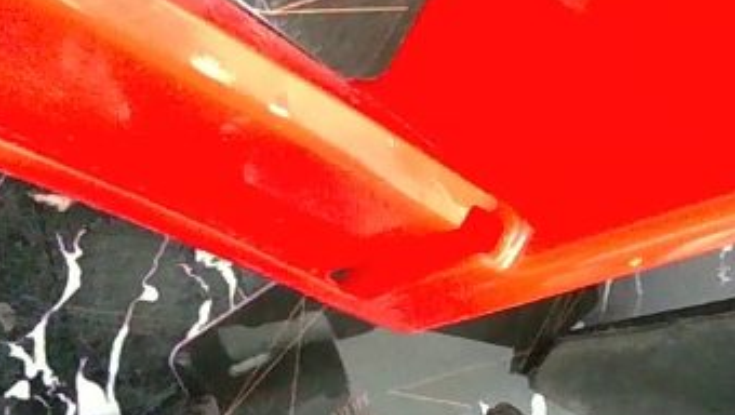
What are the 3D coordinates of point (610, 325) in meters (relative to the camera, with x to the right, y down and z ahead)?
(0.049, 0.024, 0.188)

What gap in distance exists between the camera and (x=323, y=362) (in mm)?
159

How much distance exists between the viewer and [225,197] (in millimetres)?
93

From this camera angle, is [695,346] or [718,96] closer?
[718,96]

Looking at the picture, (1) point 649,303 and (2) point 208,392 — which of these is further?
(1) point 649,303

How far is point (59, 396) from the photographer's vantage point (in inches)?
5.18

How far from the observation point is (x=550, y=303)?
0.623 feet

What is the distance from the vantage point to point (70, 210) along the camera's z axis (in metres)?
0.12

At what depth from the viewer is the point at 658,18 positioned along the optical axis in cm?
10.2

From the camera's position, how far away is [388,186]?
9.5 centimetres

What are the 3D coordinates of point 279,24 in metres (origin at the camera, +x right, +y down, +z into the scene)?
(-0.010, -0.020, 0.109)

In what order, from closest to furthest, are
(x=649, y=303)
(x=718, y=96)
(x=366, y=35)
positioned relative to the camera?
(x=718, y=96)
(x=366, y=35)
(x=649, y=303)

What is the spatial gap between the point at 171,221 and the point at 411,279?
28 millimetres

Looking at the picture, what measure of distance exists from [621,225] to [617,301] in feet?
0.38

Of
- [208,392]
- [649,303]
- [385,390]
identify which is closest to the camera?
[208,392]

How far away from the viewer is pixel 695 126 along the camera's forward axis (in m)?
0.09

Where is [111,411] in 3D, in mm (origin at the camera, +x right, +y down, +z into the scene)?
(-39, 31, 138)

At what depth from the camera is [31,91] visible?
7.6 centimetres

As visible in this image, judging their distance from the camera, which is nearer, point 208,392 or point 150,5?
point 150,5

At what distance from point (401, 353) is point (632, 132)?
3.21 inches
